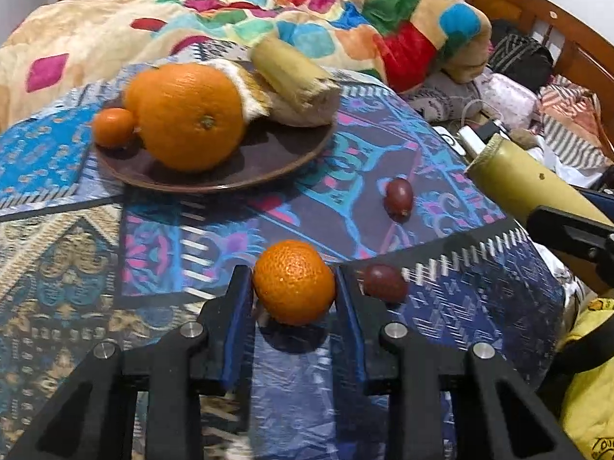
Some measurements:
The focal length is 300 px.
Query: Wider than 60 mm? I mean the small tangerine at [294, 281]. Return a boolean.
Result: false
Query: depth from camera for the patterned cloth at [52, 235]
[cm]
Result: 14.6 cm
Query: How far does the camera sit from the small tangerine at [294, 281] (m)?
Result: 0.106 m
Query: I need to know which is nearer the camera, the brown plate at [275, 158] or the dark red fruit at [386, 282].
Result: the dark red fruit
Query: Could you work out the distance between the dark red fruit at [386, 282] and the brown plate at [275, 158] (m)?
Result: 0.108 m
